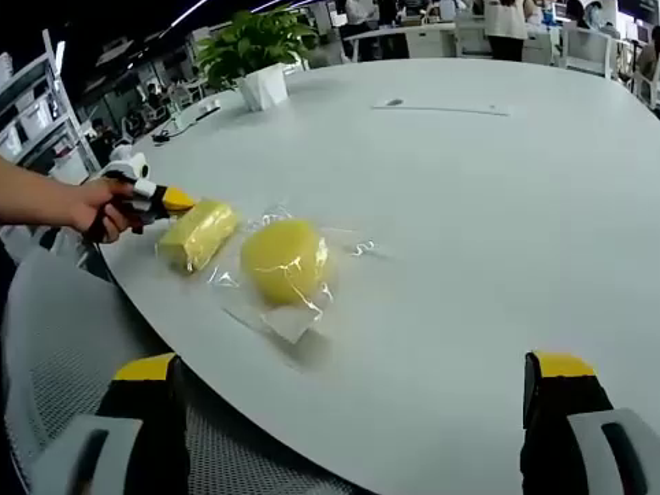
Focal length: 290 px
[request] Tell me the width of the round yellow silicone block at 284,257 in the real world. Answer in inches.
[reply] 2.8 in
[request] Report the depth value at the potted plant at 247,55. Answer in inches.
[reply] 25.9 in
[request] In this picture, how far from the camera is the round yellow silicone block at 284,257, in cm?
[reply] 23.8 cm
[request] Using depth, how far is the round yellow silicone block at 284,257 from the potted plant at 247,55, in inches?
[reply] 27.6 in
